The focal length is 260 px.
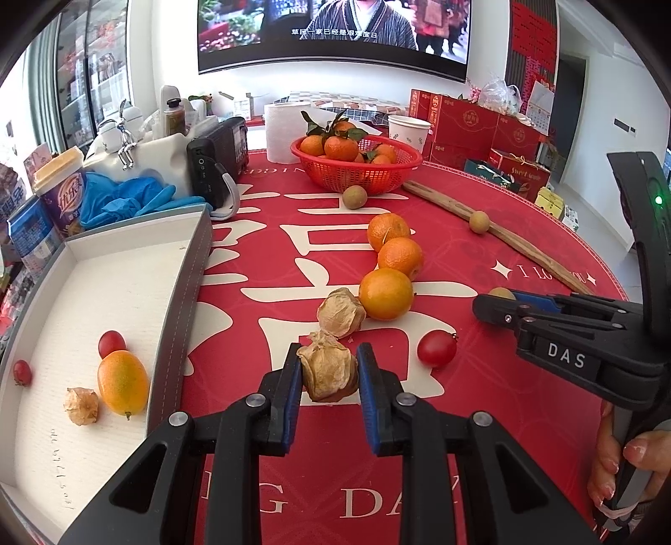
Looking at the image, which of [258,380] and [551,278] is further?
[551,278]

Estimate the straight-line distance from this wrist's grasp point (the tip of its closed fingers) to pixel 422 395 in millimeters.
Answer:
62

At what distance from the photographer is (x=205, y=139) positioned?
217mm

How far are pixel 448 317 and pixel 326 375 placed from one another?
11.7 cm

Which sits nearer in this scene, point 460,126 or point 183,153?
point 183,153

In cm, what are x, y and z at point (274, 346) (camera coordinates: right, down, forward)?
(-3.4, 3.7, 15.6)

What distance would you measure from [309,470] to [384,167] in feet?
0.88

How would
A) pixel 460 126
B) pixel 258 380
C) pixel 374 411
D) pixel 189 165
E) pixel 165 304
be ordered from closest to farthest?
1. pixel 374 411
2. pixel 258 380
3. pixel 165 304
4. pixel 189 165
5. pixel 460 126

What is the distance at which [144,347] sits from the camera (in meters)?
0.14

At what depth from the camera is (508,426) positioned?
114 millimetres

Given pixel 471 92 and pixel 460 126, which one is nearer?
pixel 460 126

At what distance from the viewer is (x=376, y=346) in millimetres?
159

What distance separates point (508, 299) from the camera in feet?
0.50

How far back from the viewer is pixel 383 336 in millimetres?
164

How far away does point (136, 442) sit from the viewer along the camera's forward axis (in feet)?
0.32

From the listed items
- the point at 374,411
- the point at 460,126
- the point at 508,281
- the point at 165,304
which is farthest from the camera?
the point at 460,126

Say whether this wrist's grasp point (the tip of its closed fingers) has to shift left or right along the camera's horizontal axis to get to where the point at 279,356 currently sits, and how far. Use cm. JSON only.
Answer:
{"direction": "left", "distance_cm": 3.0}

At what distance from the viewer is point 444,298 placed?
18.8 cm

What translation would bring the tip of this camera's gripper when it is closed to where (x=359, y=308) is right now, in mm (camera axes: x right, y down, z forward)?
(18, -22, 18)

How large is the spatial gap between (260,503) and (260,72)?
1981 millimetres

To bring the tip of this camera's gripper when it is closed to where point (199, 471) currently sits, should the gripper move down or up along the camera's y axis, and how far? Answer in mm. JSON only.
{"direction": "down", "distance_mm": 22}

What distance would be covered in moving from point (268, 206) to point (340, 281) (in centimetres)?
14.1

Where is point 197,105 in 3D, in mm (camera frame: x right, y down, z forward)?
(-179, -247, 253)

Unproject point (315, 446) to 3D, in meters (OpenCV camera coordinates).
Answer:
(-0.007, 0.082, 0.115)

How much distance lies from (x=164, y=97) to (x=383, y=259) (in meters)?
0.29

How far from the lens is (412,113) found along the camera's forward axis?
122.9cm

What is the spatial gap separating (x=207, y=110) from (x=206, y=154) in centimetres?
171.4
